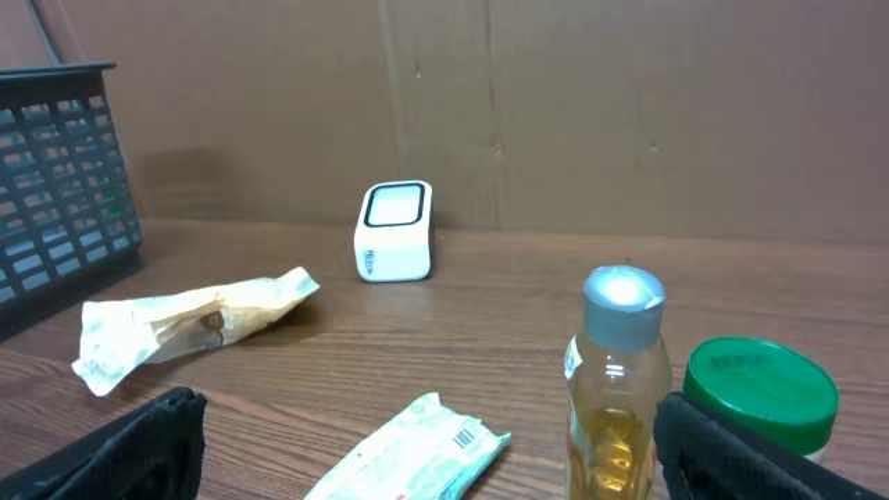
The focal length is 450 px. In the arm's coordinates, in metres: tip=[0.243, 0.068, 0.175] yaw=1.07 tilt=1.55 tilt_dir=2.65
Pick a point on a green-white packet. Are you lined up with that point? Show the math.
Green-white packet: pixel (421, 459)
Going straight down, the gripper lands: below the picture
Offset right in the picture: about -0.030 m
Offset up in the picture: about 0.125 m
Picture right, in the arm's axes = (cos(yaw), sin(yaw)) = (cos(1.07), sin(1.07)) = (0.480, 0.877)
Picture up, in the arm's axes = (-sin(yaw), cos(yaw)) = (-0.877, 0.480)
Move = offset right * picture right + offset up * picture up = -0.030 * (0.480, 0.877) + 0.125 * (-0.877, 0.480) = (-0.124, 0.034) m
Target = tip + move = (0.243, 0.068) + (-0.124, 0.034) = (0.119, 0.102) m
Length of the move = sqrt((-0.124)^2 + 0.034^2) = 0.129 m
Lined up (within 0.02 m)? 0.129 >= 0.02, so no
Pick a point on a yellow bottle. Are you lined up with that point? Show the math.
Yellow bottle: pixel (618, 372)
Going straight down, the gripper lands: below the picture
Offset right in the picture: about 0.065 m
Offset up in the picture: about 0.071 m
Picture right, in the arm's axes = (cos(yaw), sin(yaw)) = (cos(1.07), sin(1.07)) = (0.480, 0.877)
Picture up, in the arm's axes = (-sin(yaw), cos(yaw)) = (-0.877, 0.480)
Move = offset right * picture right + offset up * picture up = 0.065 * (0.480, 0.877) + 0.071 * (-0.877, 0.480) = (-0.031, 0.091) m
Target = tip + move = (0.243, 0.068) + (-0.031, 0.091) = (0.212, 0.159) m
Length of the move = sqrt((-0.031)^2 + 0.091^2) = 0.096 m
Lined up (within 0.02 m)? 0.096 >= 0.02, so no
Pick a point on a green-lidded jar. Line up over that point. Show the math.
Green-lidded jar: pixel (754, 381)
Going straight down, the gripper lands: below the picture
Offset right in the picture: about 0.151 m
Offset up in the picture: about 0.109 m
Picture right, in the arm's axes = (cos(yaw), sin(yaw)) = (cos(1.07), sin(1.07)) = (0.480, 0.877)
Picture up, in the arm's axes = (-sin(yaw), cos(yaw)) = (-0.877, 0.480)
Move = offset right * picture right + offset up * picture up = 0.151 * (0.480, 0.877) + 0.109 * (-0.877, 0.480) = (-0.023, 0.185) m
Target = tip + move = (0.243, 0.068) + (-0.023, 0.185) = (0.220, 0.253) m
Length of the move = sqrt((-0.023)^2 + 0.185^2) = 0.186 m
Lined up already (within 0.02 m)? 0.186 >= 0.02, so no
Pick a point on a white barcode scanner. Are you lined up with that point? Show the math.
White barcode scanner: pixel (393, 231)
Going straight down, the gripper lands: below the picture
Offset right in the picture: about -0.072 m
Offset up in the picture: about 0.413 m
Picture right, in the arm's axes = (cos(yaw), sin(yaw)) = (cos(1.07), sin(1.07)) = (0.480, 0.877)
Picture up, in the arm's axes = (-sin(yaw), cos(yaw)) = (-0.877, 0.480)
Move = offset right * picture right + offset up * picture up = -0.072 * (0.480, 0.877) + 0.413 * (-0.877, 0.480) = (-0.397, 0.135) m
Target = tip + move = (0.243, 0.068) + (-0.397, 0.135) = (-0.154, 0.203) m
Length of the move = sqrt((-0.397)^2 + 0.135^2) = 0.419 m
Lined up (within 0.02 m)? 0.419 >= 0.02, so no
